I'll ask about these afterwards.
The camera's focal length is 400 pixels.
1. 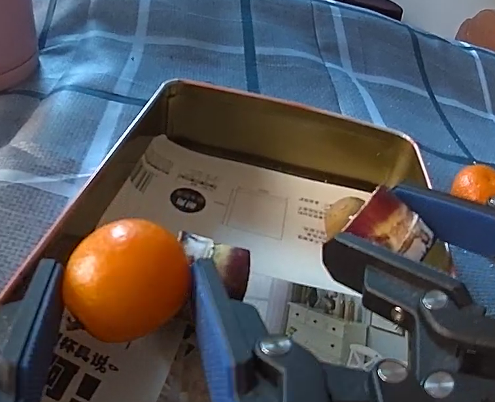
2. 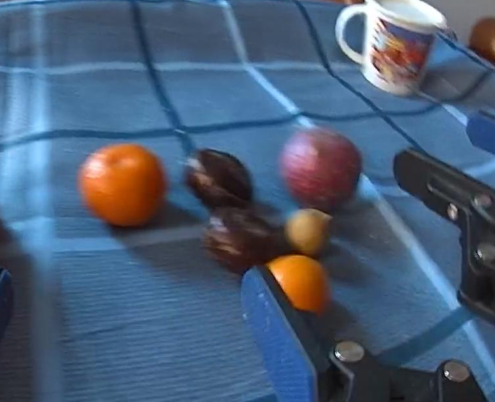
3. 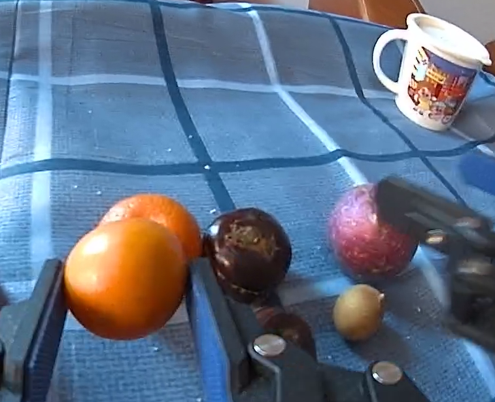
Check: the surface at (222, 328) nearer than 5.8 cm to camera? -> No
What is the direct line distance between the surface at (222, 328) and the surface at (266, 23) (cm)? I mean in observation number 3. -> Roughly 35.7 cm.
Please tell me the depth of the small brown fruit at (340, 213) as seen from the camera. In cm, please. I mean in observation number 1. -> I'd say 19.4 cm.
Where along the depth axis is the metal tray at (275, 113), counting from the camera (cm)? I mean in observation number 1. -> Maybe 22.1 cm.
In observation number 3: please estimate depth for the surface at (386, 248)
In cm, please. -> The surface at (386, 248) sits about 18.7 cm away.
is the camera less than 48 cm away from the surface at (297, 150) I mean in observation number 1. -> Yes
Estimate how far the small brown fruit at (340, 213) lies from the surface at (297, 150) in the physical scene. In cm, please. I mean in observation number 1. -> Somewhere around 5.8 cm.
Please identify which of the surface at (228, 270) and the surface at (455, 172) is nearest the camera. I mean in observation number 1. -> The surface at (228, 270) is closer.
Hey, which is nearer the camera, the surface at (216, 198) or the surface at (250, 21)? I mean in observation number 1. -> I'd say the surface at (216, 198).
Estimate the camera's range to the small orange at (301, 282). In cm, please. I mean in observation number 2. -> Its depth is about 16.7 cm.
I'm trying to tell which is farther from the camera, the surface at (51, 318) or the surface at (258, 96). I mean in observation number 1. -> The surface at (258, 96) is the more distant one.
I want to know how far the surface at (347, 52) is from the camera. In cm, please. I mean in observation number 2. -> 44.1 cm or so.
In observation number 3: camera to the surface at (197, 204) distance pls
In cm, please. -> Roughly 22.7 cm.
